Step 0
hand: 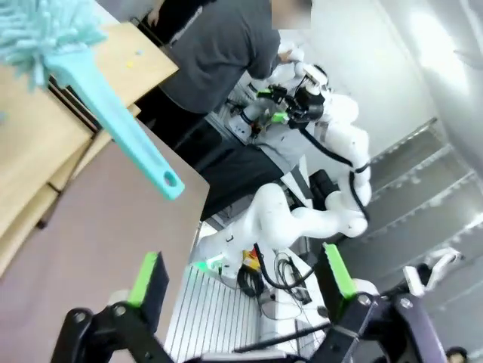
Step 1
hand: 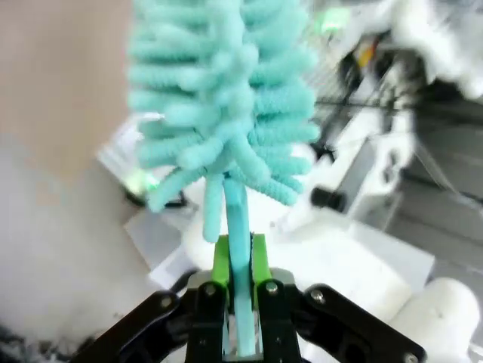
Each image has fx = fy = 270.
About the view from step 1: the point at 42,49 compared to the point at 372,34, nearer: The point at 42,49
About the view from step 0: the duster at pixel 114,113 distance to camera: 0.20 meters
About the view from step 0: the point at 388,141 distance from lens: 3.67 meters
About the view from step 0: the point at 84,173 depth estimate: 0.68 meters
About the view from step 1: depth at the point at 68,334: 1.28 meters
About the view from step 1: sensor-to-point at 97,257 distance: 1.31 meters
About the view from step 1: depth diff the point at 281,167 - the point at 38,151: -0.26 meters
